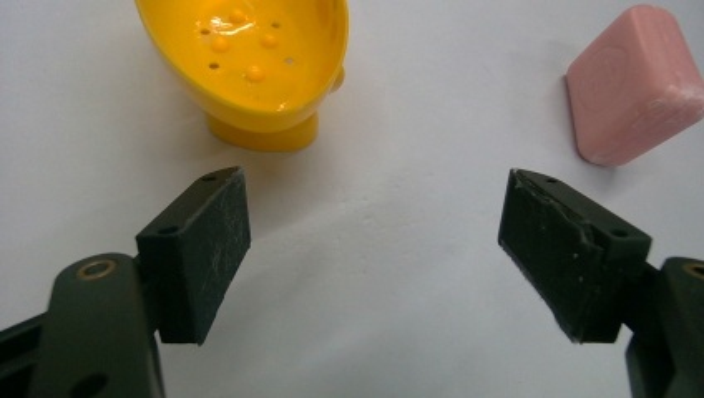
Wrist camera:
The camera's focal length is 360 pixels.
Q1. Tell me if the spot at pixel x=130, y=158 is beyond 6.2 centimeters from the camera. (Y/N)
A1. Y

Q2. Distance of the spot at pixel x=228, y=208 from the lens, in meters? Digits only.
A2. 0.090

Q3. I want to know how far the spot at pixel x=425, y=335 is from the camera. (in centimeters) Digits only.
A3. 13.9

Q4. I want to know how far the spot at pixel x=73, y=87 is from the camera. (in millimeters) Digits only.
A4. 155

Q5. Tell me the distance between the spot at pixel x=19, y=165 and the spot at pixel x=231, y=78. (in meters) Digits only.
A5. 0.086

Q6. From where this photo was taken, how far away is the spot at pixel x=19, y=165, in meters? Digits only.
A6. 0.135

